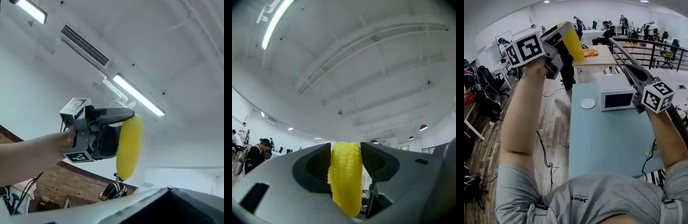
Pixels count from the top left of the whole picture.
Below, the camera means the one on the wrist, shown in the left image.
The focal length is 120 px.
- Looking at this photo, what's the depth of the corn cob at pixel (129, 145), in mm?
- Approx. 282mm
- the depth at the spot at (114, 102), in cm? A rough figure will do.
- Approx. 248cm
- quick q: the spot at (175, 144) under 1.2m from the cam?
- No
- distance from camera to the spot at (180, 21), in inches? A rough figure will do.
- Approx. 56in
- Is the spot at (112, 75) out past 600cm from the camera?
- No
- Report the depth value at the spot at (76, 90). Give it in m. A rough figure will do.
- Approx. 3.42m
